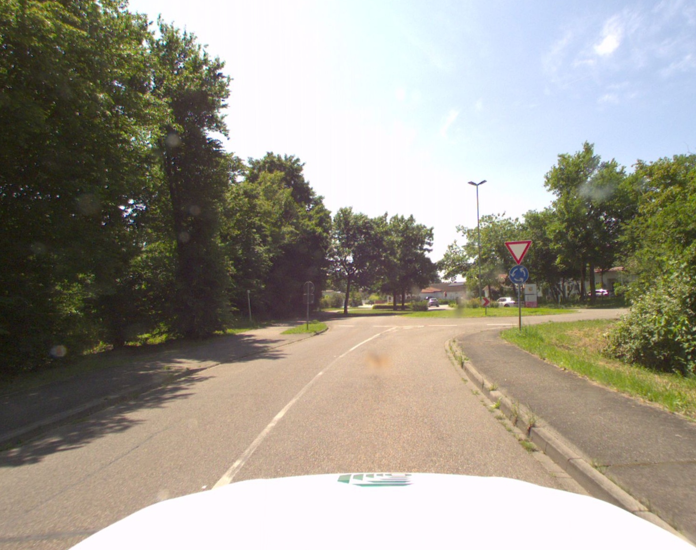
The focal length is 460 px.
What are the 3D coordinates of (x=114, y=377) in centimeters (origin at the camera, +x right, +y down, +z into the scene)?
(-503, 221, 1005)

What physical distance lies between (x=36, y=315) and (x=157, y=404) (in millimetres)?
6942

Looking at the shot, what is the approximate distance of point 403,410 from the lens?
20.3ft

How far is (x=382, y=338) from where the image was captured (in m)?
17.8

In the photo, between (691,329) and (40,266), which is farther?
(40,266)

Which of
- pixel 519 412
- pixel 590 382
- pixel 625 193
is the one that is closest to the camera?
pixel 519 412

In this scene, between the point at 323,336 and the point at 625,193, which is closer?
the point at 323,336

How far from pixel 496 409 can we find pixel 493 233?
4892 cm

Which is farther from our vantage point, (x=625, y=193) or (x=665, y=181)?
(x=625, y=193)

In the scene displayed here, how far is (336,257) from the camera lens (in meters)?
42.7

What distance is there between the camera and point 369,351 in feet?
44.3

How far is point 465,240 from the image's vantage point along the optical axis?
6092 centimetres

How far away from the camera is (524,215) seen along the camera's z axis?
2011 inches

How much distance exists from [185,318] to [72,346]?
6.86m

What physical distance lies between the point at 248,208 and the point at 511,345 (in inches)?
994

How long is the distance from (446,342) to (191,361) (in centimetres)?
838

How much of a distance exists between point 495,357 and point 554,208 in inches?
1632

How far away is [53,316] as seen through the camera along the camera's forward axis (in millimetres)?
13125

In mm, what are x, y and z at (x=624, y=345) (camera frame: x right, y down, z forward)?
(6939, 1741, 11050)

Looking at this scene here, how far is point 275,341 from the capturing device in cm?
1860

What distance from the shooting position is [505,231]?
5444 centimetres

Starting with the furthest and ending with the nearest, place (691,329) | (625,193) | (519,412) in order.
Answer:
(625,193)
(691,329)
(519,412)

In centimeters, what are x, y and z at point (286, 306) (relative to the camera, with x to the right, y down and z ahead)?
(-480, 249, 3637)
